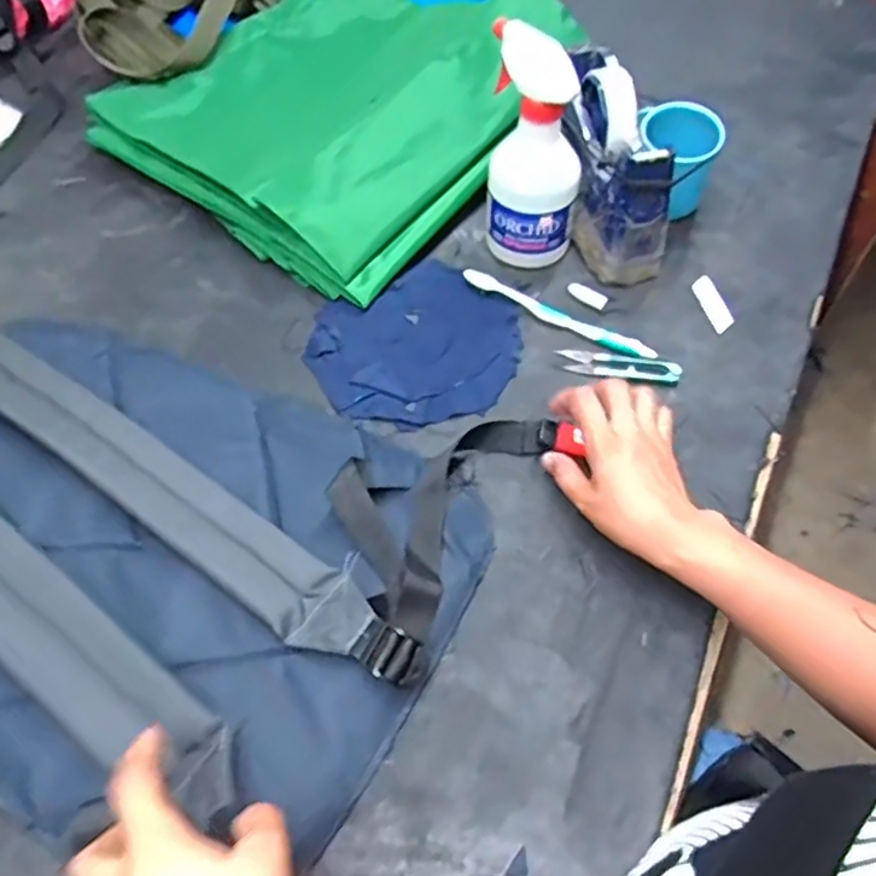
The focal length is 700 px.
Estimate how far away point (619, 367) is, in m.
0.583
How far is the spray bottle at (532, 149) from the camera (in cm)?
58.7
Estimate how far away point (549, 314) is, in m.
0.602
